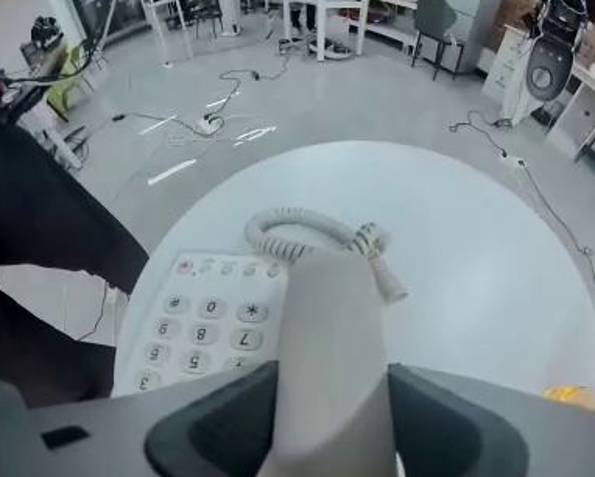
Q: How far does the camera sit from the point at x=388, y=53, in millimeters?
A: approximately 2291 mm
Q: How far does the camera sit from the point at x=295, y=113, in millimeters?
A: approximately 1578 mm
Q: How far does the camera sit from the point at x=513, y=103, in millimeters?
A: approximately 1442 mm
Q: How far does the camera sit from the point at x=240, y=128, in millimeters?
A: approximately 1521 mm
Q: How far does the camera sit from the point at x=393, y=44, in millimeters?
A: approximately 2520 mm
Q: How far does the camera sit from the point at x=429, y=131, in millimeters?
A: approximately 1400 mm
